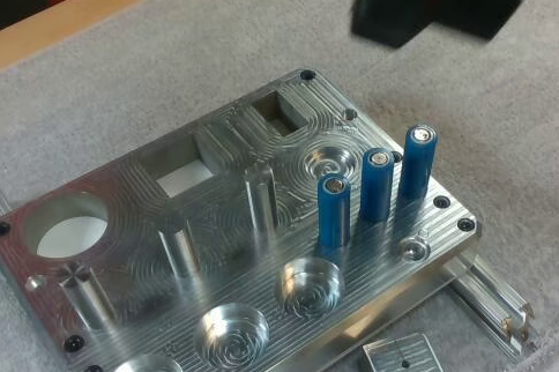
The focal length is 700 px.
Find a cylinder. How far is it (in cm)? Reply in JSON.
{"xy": [375, 160], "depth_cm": 39.0}
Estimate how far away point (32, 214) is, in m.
0.428
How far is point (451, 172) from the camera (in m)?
0.524
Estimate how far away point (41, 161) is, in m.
0.526
